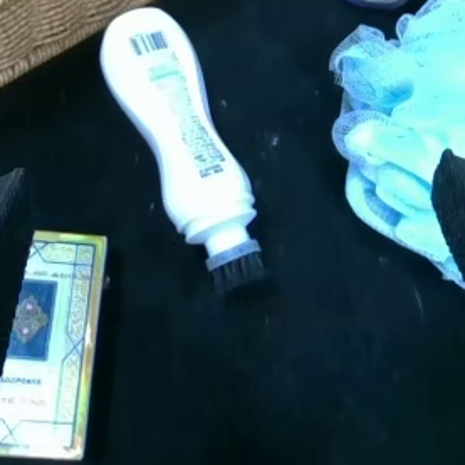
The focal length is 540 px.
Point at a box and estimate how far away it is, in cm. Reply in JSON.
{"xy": [46, 343], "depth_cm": 23.5}
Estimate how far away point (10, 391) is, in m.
0.227
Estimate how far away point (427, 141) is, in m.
0.227
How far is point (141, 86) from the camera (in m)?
0.265
